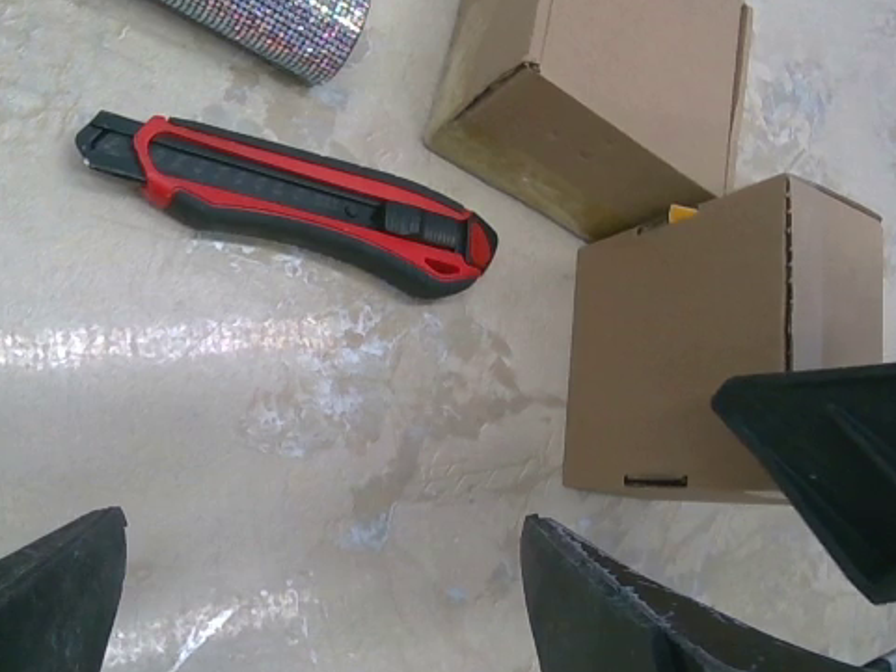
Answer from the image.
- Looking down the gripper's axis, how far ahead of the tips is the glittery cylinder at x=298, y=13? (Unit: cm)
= 18
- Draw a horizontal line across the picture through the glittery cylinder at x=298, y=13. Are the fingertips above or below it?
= below
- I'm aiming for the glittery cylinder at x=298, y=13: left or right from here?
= left
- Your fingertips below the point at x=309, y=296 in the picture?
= yes
